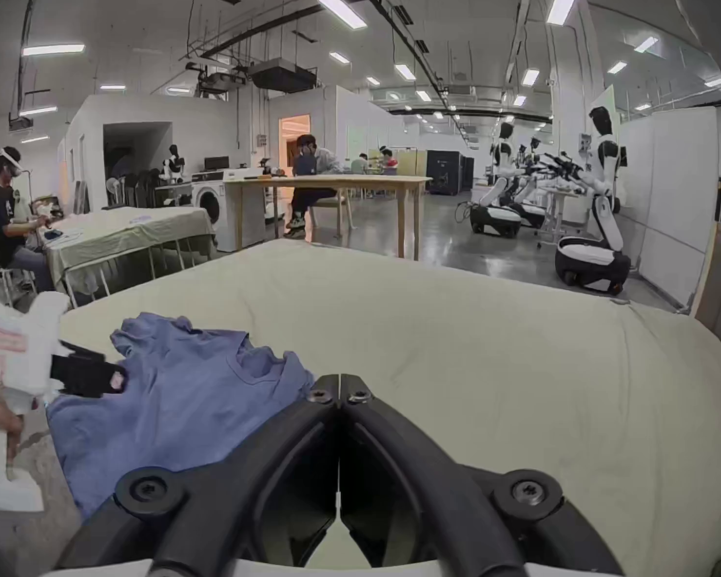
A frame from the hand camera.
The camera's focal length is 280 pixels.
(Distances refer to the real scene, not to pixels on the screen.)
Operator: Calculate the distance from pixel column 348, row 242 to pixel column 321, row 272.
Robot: They're about 7.4 ft apart.
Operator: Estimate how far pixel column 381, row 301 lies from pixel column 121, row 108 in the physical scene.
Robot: I get 24.7 ft.
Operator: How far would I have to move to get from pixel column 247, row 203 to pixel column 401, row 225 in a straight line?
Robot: About 5.3 ft apart.
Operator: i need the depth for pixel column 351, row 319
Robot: About 2.2 ft from the camera.
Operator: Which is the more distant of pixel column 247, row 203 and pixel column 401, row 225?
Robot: Farther: pixel column 247, row 203
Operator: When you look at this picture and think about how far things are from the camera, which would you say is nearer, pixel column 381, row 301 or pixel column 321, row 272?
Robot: Pixel column 381, row 301 is closer to the camera.
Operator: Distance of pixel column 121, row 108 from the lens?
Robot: 12.4 ft or so.
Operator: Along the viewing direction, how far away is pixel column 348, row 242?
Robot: 10.3 ft from the camera.
